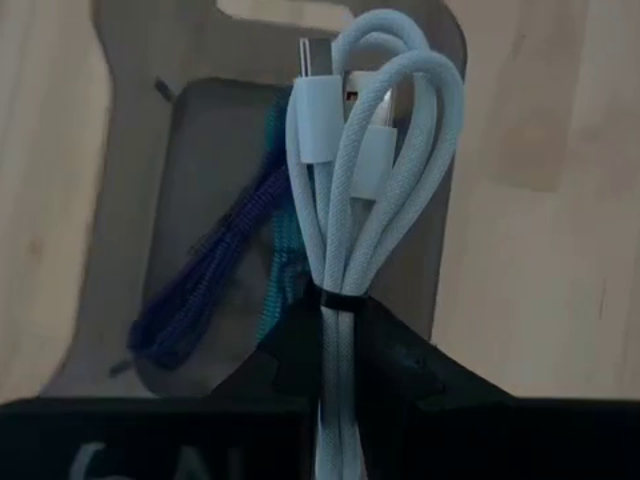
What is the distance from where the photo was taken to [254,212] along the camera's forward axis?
0.737ft

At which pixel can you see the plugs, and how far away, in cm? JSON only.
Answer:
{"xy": [316, 67], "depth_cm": 10.0}

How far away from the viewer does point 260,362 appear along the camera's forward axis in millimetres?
69

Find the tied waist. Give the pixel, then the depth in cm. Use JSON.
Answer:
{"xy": [335, 296], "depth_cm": 9.3}

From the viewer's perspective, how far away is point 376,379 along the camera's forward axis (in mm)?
77

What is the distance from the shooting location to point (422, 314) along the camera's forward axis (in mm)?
233

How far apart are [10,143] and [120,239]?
8.2cm

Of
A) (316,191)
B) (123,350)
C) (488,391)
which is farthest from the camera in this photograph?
(123,350)

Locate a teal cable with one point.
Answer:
(280,254)

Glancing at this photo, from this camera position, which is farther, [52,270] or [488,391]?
[52,270]

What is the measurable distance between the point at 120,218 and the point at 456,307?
0.615 feet

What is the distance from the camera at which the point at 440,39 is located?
0.242m

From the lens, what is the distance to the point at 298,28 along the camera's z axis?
23.9 cm

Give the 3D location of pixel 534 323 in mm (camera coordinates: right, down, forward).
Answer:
(115, 45, 236)

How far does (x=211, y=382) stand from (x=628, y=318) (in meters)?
0.227

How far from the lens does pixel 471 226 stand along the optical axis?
23.7 centimetres

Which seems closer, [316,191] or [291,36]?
[316,191]

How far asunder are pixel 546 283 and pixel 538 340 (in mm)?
31

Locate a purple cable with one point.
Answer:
(203, 288)

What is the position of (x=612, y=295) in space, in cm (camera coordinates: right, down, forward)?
(15.8, 3.0, 23.9)

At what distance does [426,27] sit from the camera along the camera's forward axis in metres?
0.242
